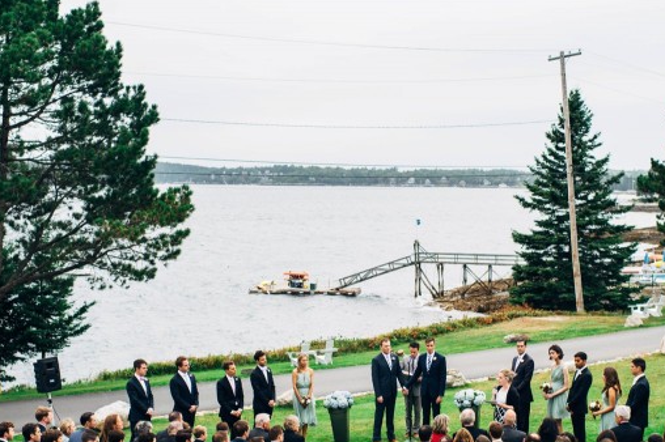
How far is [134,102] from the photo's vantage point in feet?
93.1

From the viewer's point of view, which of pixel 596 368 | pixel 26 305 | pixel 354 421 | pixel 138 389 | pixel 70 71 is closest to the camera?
pixel 138 389

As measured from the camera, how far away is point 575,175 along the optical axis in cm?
4382

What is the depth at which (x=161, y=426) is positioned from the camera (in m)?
18.6

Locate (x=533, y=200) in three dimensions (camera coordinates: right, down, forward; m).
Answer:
(11.09, -1.12, 45.55)

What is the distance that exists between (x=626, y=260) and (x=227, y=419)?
32427 millimetres

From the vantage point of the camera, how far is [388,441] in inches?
626

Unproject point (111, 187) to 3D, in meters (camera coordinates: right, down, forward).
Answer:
(-7.31, -1.09, 28.41)

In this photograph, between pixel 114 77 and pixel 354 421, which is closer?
pixel 354 421

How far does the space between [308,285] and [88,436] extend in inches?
2413

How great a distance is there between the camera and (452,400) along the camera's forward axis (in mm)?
19719

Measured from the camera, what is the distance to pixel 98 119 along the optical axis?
27.8 meters

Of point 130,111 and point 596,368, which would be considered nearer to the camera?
point 596,368

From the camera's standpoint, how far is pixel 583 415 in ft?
45.1

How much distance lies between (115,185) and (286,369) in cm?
842

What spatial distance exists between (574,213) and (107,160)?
69.7 feet

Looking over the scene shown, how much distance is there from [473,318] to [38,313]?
17785mm

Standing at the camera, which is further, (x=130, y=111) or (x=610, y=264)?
(x=610, y=264)

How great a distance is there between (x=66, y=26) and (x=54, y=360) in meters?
13.9

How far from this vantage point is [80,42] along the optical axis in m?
26.6

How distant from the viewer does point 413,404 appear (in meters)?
15.7

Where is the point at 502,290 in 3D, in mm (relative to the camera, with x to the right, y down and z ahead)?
(12410, 5126, 60304)

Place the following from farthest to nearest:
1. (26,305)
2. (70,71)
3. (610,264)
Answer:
(610,264)
(26,305)
(70,71)
